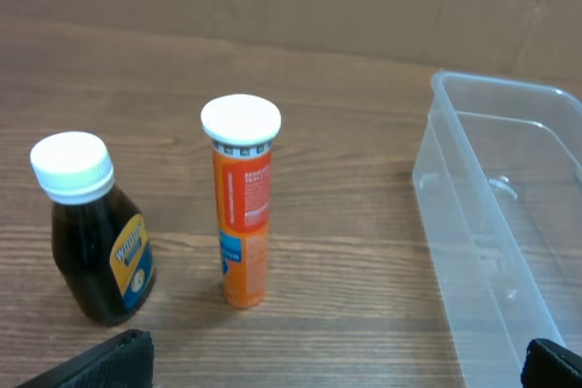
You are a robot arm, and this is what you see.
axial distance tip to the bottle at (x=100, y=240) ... 9.4 cm
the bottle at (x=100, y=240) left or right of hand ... left
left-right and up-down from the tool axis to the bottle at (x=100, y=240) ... left: 11.6 cm; down: 2.2 cm
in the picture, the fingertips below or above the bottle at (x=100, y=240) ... below
